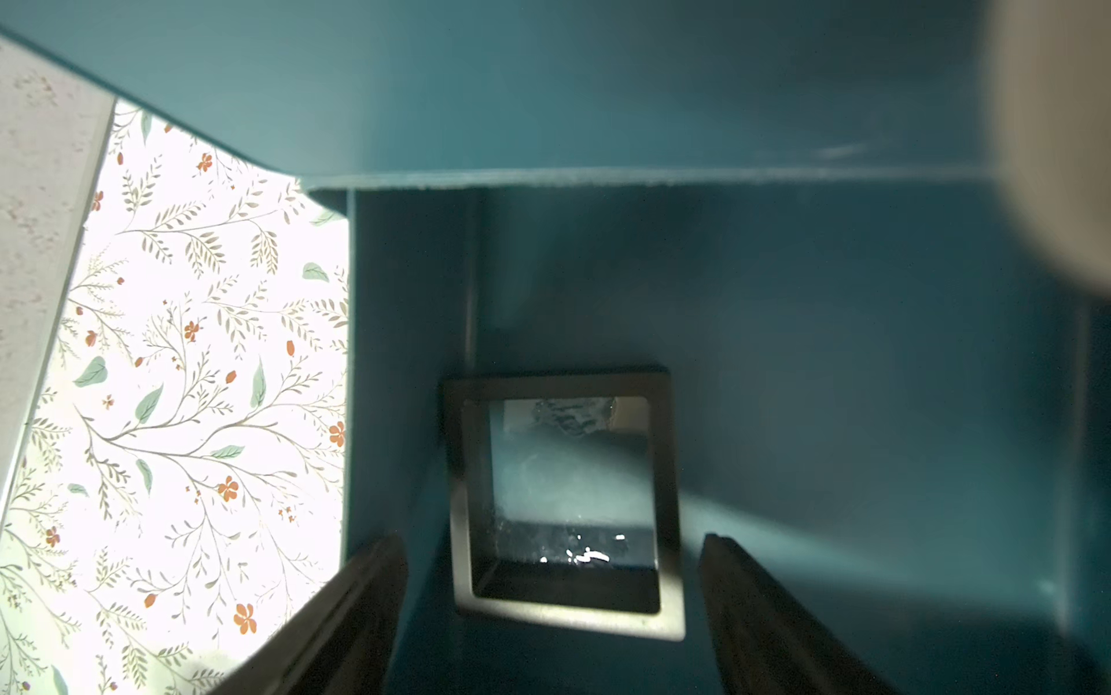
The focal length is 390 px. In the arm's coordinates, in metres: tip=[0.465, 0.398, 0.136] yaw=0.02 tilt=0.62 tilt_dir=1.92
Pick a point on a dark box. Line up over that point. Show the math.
Dark box: at (566, 493)
Where the gripper would land: (577, 517)
Error right in the image: about -0.004 m
Error up in the image: about 0.007 m
Image right, in the arm's axes = (cos(yaw), sin(yaw)) = (cos(0.02), sin(0.02)) = (1.000, 0.020)
Image up, in the arm's axes = (-sin(yaw), cos(yaw)) = (-0.020, 1.000)
Move = error right * image right + error up * image up = -0.004 * (1.000, 0.020) + 0.007 * (-0.020, 1.000) = (-0.004, 0.007) m
Target = tip + move = (0.465, 0.398) + (-0.004, 0.007) = (0.461, 0.405) m
Distance to move = sqrt((-0.004)^2 + 0.007^2) = 0.008 m
Lined up before the move (within 0.02 m)? 0.008 < 0.02, so yes
